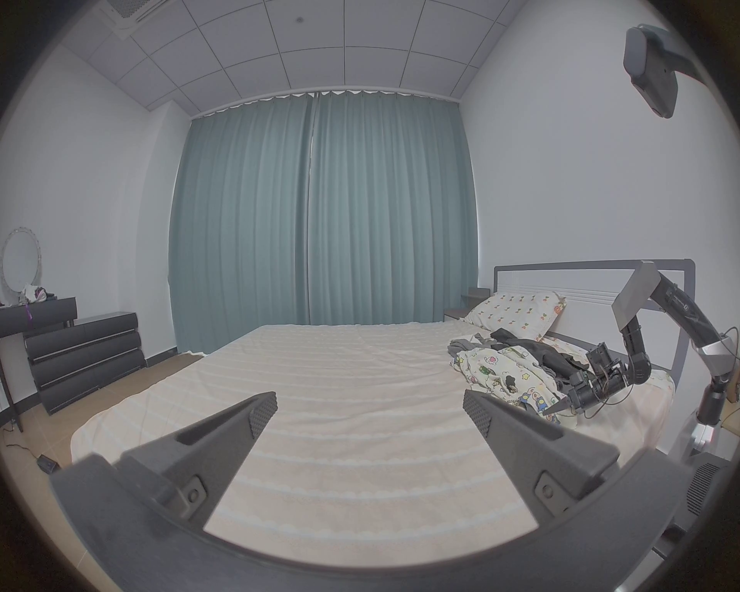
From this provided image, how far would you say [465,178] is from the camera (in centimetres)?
178.5

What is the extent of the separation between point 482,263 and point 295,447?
2.034 metres

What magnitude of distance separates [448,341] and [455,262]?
1.095 m

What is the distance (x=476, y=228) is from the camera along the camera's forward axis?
72.15 inches

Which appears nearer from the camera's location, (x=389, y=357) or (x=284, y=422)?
(x=284, y=422)

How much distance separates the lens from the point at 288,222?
168.7cm

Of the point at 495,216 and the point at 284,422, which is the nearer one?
the point at 284,422

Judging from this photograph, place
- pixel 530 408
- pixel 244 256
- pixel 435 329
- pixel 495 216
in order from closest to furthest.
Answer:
pixel 530 408
pixel 435 329
pixel 495 216
pixel 244 256

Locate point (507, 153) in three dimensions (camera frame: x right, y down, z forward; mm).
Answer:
(1140, -1169, 1210)

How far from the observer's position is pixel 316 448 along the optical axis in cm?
36.0

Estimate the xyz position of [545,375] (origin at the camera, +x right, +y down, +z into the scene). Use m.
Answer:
(0.505, 0.230, 0.428)

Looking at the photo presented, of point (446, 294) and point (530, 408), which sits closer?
point (530, 408)

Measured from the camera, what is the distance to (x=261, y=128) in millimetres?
1575

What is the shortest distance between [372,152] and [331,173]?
46.1 cm

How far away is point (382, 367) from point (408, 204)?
5.071ft

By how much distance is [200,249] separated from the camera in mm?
1648

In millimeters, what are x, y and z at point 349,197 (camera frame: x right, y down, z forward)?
(-176, -895, 1718)

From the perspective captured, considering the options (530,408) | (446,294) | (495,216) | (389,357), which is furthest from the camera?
(446,294)

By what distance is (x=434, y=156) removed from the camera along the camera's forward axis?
68.70 inches

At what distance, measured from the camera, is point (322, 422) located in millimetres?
452

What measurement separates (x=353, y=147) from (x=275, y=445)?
7.311ft

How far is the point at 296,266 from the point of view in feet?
5.669

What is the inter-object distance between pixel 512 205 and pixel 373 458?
181.5 cm
